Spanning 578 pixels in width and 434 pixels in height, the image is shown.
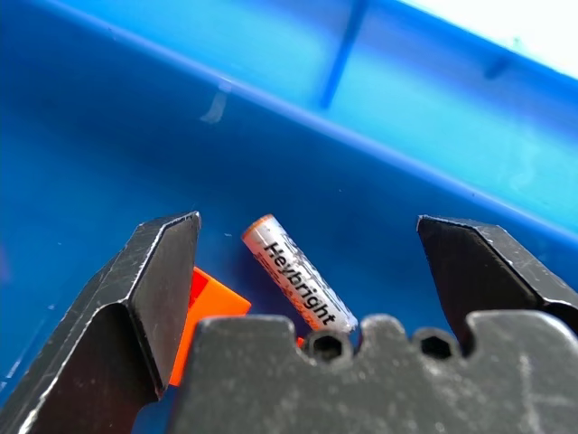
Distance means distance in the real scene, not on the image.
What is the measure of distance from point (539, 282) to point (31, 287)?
145 millimetres

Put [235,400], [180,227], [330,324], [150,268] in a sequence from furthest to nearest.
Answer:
[330,324]
[180,227]
[150,268]
[235,400]

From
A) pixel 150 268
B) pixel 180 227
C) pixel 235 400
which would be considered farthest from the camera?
pixel 180 227

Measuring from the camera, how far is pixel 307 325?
0.12 m

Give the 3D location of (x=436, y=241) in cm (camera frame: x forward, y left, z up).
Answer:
(9.2, -3.9, -0.7)

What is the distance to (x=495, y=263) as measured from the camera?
2.68 inches

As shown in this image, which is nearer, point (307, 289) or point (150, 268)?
point (150, 268)

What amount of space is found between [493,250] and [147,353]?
68mm

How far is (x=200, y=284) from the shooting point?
0.397ft

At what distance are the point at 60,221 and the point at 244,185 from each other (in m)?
0.07

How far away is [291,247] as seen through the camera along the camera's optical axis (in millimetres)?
121

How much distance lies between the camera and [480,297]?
72mm

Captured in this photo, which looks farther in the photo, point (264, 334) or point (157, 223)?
point (157, 223)

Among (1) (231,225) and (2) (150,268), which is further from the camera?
(1) (231,225)

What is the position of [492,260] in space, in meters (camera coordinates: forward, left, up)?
(0.069, -0.040, -0.009)

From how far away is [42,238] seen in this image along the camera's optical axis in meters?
0.12

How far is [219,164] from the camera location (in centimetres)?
13.6

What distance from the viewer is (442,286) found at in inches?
3.47

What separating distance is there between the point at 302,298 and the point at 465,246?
0.183ft

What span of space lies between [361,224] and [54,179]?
11.5 cm

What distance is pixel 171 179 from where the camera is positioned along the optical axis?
0.13 meters

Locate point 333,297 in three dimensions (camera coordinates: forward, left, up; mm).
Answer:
(118, -16, -27)

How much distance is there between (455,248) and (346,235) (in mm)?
52
